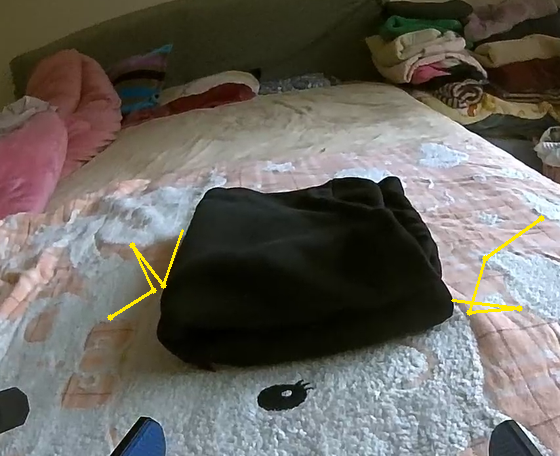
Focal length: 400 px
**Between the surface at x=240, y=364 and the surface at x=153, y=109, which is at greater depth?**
the surface at x=153, y=109

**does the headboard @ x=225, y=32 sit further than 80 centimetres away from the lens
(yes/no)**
yes

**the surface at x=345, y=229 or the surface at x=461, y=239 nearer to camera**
the surface at x=345, y=229

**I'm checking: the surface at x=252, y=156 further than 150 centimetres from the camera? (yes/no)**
no

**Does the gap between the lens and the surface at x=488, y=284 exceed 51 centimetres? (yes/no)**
no

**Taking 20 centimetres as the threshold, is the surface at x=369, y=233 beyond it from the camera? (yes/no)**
yes

